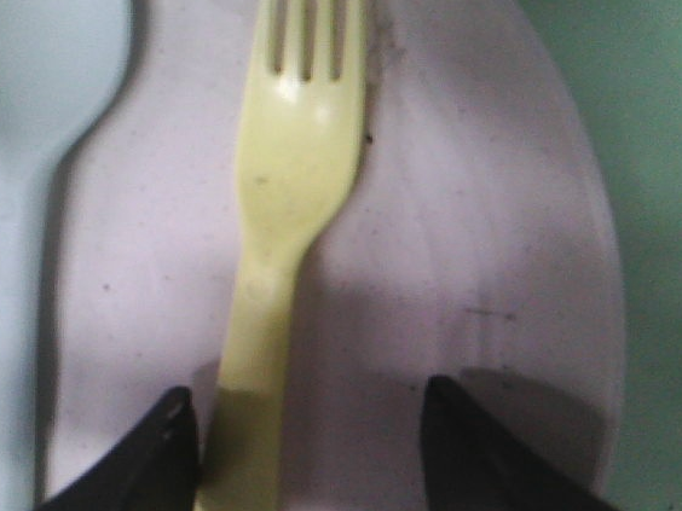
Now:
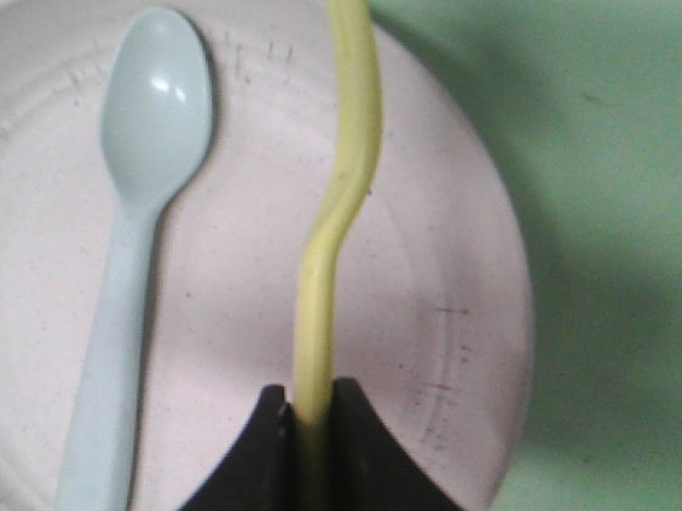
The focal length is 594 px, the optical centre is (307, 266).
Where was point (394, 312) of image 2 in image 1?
[403, 312]
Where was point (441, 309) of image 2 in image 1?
[475, 311]
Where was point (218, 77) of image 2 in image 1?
out of view
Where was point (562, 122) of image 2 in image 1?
[656, 36]
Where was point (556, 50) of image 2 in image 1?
out of view
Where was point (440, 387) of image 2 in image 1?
hidden
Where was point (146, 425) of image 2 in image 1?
[53, 470]
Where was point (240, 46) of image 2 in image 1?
out of view
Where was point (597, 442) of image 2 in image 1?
[677, 489]
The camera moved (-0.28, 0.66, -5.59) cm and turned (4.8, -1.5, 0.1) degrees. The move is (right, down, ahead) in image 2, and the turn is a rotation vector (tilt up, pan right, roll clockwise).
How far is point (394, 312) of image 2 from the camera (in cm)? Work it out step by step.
In image 1: (403, 312)
Lens distortion: small
Without the rotation = (403, 312) rotated by (-4.8, 1.5, -0.1) degrees = (420, 363)
Parallax in y = 363 − 312 = 51 px
Pixels from centre = 363 − 266 = 97 px
Depth = (focal length × move down − pixels from centre × move ahead) / parallax = (594 × 0.66 − 97 × (-5.59)) / 51 = (392.04 − (-542.23)) / 51 = 934.27 / 51 = 18.3 cm
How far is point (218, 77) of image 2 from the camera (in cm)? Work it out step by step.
In image 1: out of view, so can't triangulate
Estimated depth ≈ 17.2 cm
